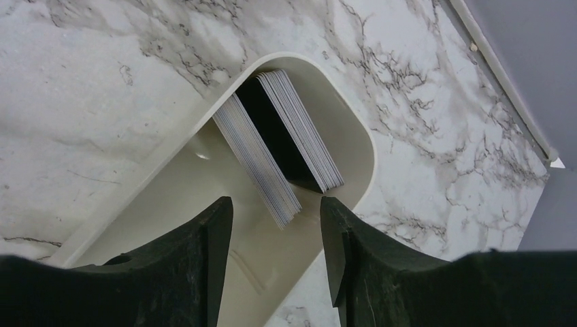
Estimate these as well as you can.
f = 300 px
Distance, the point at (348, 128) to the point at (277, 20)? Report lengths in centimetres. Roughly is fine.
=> ~11 cm.
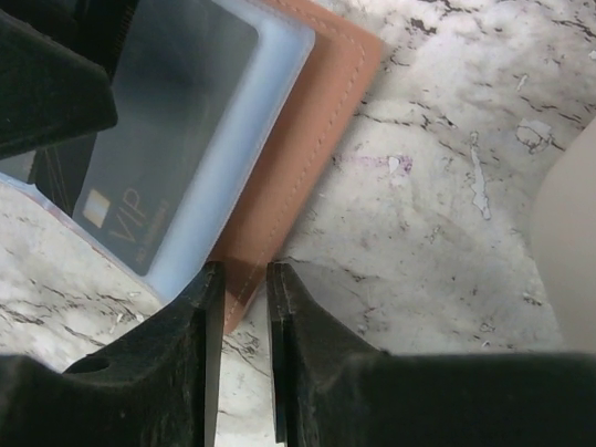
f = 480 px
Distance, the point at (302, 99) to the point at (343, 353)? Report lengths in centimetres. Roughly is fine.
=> ~7 cm.
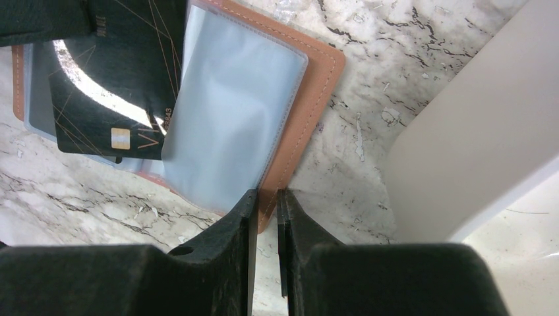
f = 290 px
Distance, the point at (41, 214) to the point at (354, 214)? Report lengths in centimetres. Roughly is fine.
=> ~21 cm.
